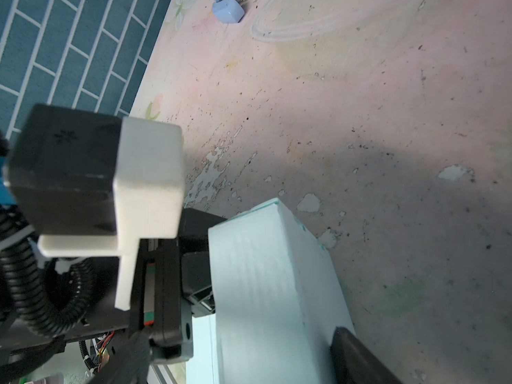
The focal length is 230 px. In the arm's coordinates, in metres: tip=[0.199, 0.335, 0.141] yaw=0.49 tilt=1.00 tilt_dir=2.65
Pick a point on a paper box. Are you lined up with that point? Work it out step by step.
Paper box: pixel (265, 280)
Spot straight below the gripper: (234, 342)
Gap right in the image ~ 0.013 m
Gap up in the image ~ 0.022 m
Image right, in the arm's axes = (cos(yaw), sin(yaw)) = (cos(0.49), sin(0.49)) = (0.882, 0.471)
Image up, in the arm's axes = (-sin(yaw), cos(yaw)) = (-0.471, 0.882)
Move = gap right * image right + gap up * image up = 0.013 * (0.882, 0.471) + 0.022 * (-0.471, 0.882) = (0.001, 0.026) m
Goal = tip + move = (0.199, 0.335) + (0.001, 0.026) = (0.200, 0.361) m
Distance to move = sqrt(0.001**2 + 0.026**2) = 0.026 m
Lined up (within 0.02 m)? 0.026 >= 0.02, so no
